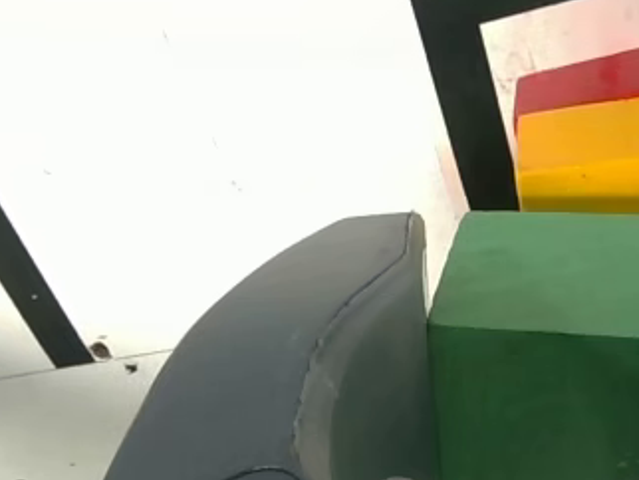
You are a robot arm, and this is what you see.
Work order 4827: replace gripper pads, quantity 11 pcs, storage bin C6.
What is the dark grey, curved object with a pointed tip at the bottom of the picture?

A gripper finger

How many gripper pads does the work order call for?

11 pcs

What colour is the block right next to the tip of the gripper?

The block is green.

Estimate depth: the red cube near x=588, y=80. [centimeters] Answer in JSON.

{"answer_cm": 21.5}

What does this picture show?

A dark grey gripper finger sits beside a green block on a white surface with black stripes, with red, orange and yellow blocks or faces at the upper right.

